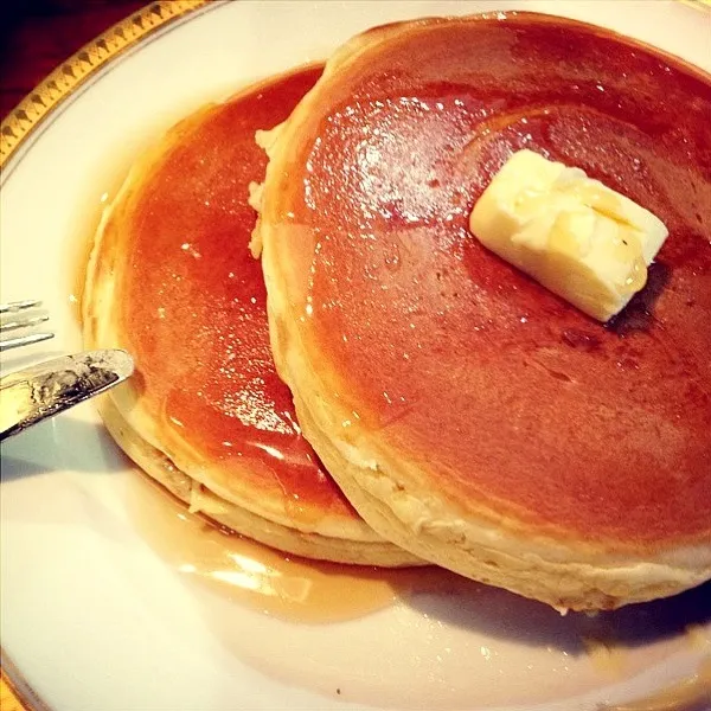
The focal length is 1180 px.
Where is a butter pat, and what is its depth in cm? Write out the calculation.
Position in the image: (569, 231)
Endpoints: (488, 186), (645, 276)
Apparent span = √((645 - 488)² + (276 - 186)²) = 181 px
True span ≈ 4.1 cm
Distance from the camera = focal length · true span / apparent span = 1180 · 4.1 / 181 = 26.7 cm
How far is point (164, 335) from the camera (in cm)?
28.6
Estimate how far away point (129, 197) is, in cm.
30.7
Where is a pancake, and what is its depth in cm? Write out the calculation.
Position in the image: (212, 338)
Endpoints: (166, 135), (262, 540)
Apparent span = √((262 - 166)² + (540 - 135)²) = 416 px
True span ≈ 10.2 cm
Distance from the camera = focal length · true span / apparent span = 1180 · 10.2 / 416 = 28.9 cm
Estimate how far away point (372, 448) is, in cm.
25.5
